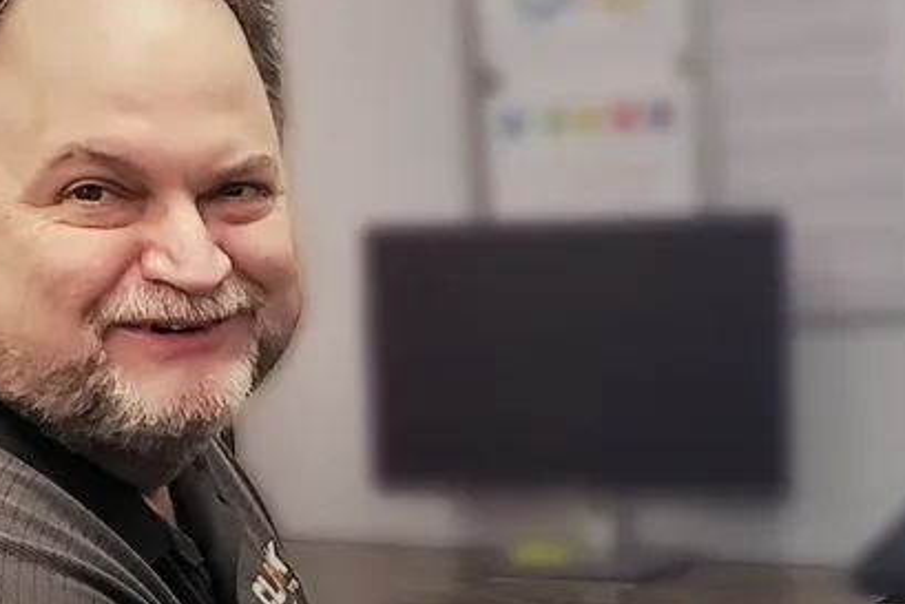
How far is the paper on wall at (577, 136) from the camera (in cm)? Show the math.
Edge pixels: (484, 144), (695, 144)
Real size ≈ 23.8 cm
Size in the image = 695 - 484 = 211 px
Focal length ≈ 2280 px
Distance from the camera = focal length × real size / size in the image = 2280 × 23.8 / 211 = 257.2 cm
